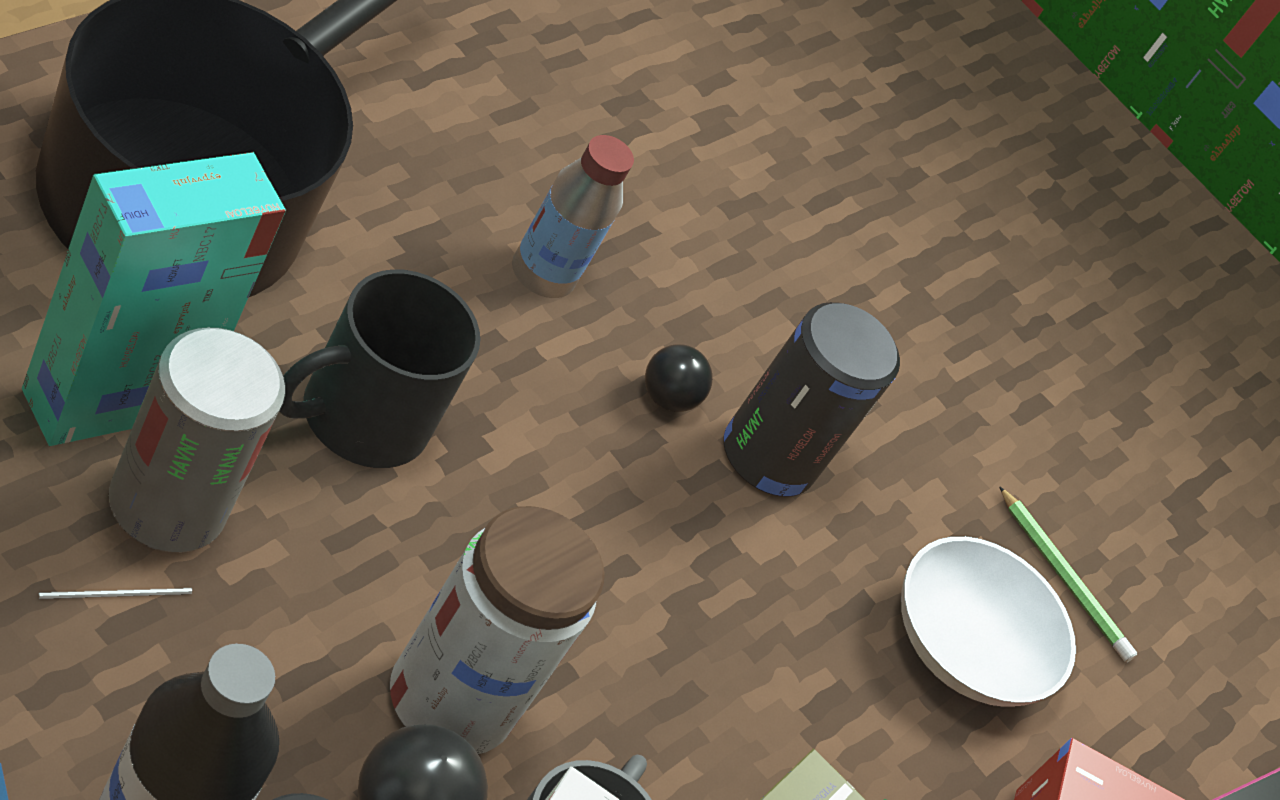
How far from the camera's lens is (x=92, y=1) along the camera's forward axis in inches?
100.57

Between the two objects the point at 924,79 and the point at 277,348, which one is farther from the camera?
the point at 924,79

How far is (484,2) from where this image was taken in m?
1.66

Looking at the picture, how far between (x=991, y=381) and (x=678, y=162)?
26.5cm

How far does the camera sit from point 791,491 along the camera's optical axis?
1474 millimetres

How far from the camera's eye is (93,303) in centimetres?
120.3

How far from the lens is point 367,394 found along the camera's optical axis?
1320mm

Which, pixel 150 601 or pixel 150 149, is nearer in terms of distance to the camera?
pixel 150 601

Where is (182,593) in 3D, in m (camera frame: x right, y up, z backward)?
(-0.246, -0.104, -1.260)

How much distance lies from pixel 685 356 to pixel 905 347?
0.22 m

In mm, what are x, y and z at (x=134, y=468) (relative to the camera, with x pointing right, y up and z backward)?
(-266, -36, -1237)

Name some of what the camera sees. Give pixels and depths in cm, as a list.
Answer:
- bottle (573, 219): 145.3 cm
- pot (202, 104): 147.7 cm

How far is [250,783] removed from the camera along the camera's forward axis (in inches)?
41.76

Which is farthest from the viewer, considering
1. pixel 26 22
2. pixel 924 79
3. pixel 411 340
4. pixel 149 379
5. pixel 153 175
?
pixel 26 22

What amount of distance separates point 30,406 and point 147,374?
7.4 cm

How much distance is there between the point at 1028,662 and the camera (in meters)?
1.47

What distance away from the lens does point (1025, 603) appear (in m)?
1.49

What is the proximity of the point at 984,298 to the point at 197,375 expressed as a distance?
0.68 meters
